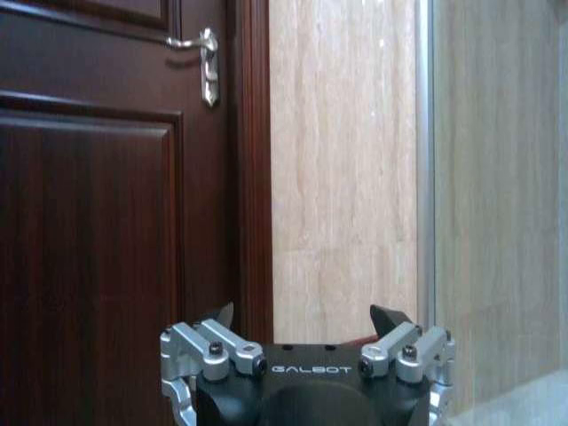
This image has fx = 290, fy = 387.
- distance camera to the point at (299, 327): 750 millimeters
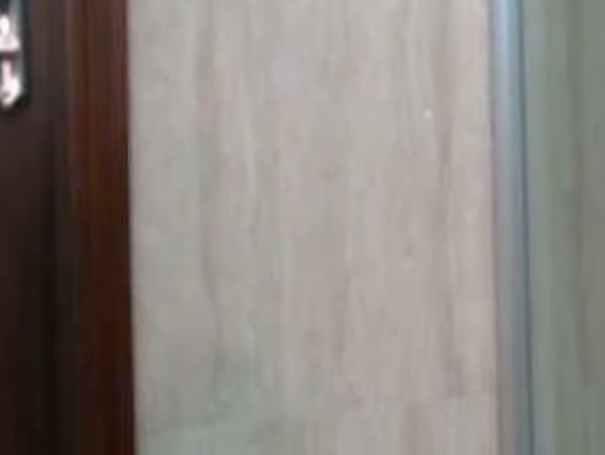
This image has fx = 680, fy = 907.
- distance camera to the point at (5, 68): 899 millimeters
